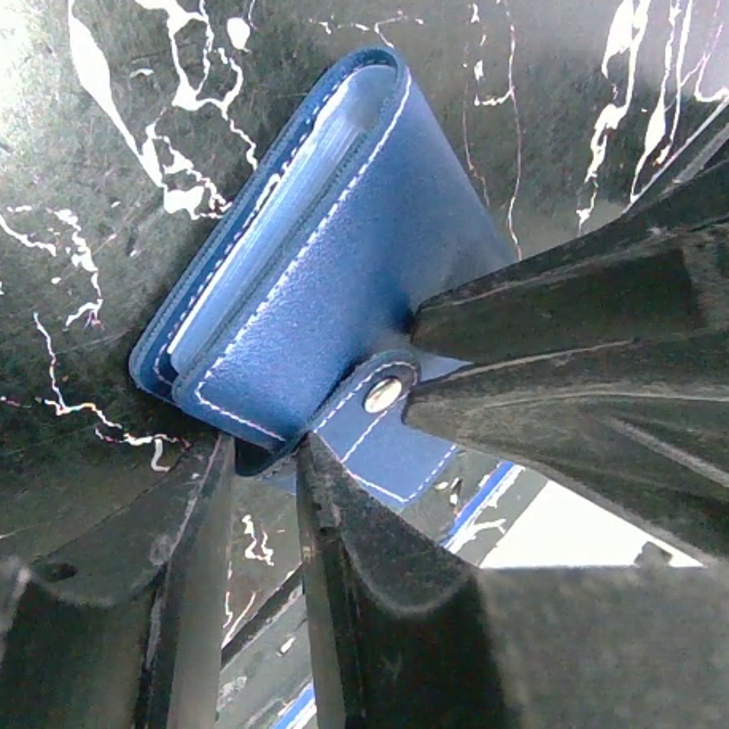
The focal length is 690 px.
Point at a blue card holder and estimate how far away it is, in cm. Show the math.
Location: (355, 231)
Opposite edges: (153, 393), (446, 143)
Size in pixels = √((446 - 153)² + (393 - 143)²) = 385 px
True size ≈ 7.4 cm
Depth = focal length × true size / size in pixels = 690 × 7.4 / 385 = 13.3 cm
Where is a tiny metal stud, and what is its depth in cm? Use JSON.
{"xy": [384, 393], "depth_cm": 15.1}
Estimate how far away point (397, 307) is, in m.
0.147
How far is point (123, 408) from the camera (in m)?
0.131
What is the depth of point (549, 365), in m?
0.121
